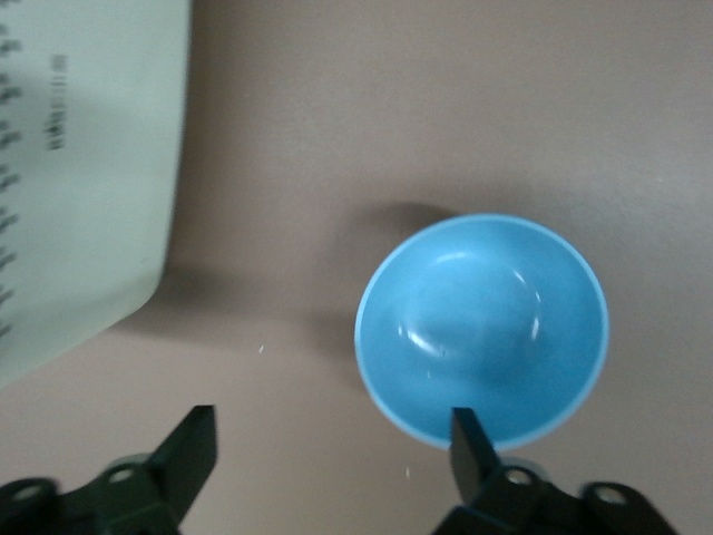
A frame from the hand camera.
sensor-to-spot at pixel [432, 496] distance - 0.317 m
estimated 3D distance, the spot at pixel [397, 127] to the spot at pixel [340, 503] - 0.270 m
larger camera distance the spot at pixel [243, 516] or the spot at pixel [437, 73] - the spot at pixel [243, 516]
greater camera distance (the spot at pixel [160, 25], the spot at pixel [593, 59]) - the spot at pixel [593, 59]
